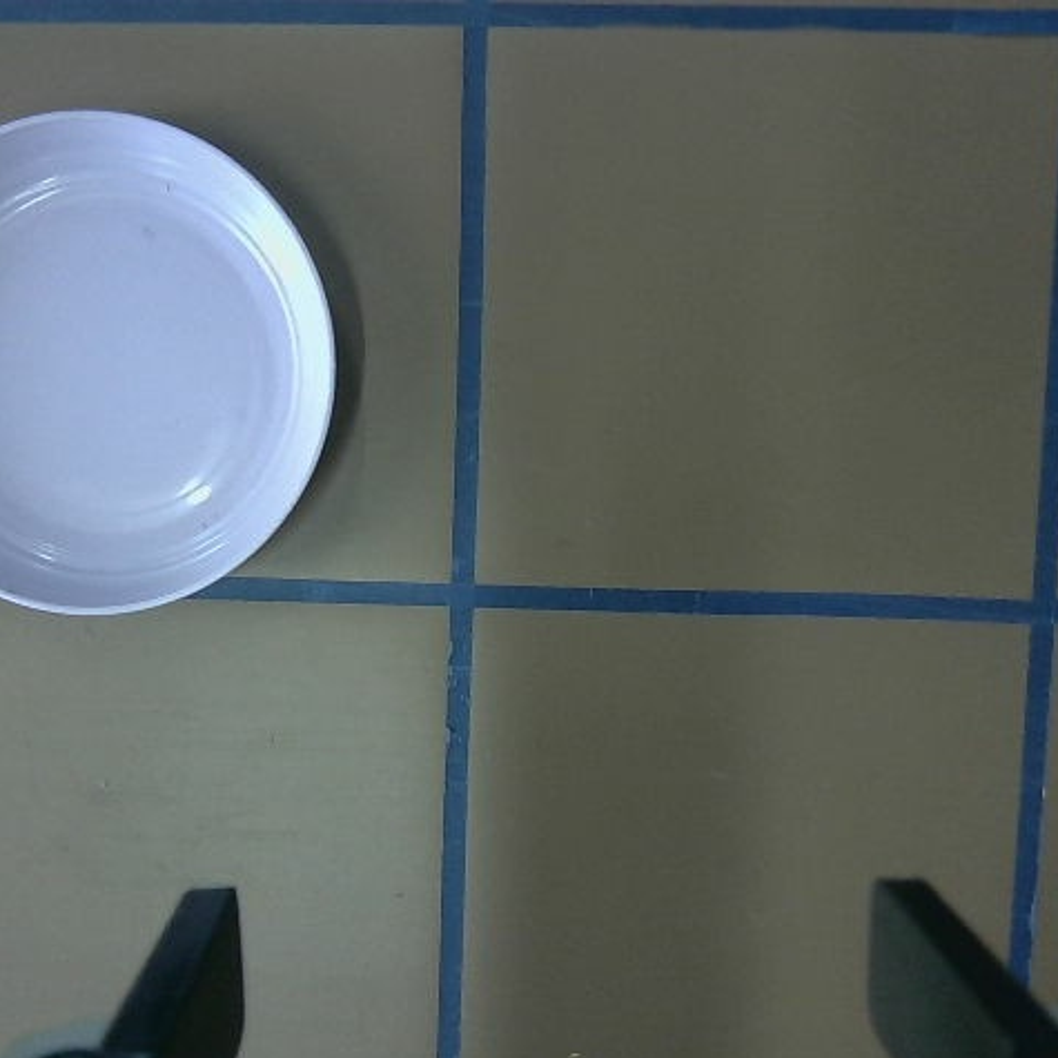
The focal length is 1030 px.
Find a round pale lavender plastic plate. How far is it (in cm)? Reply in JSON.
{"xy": [87, 335], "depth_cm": 42.8}
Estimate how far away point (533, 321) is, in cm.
42.4
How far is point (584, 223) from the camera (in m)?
0.421
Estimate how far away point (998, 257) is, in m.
0.416
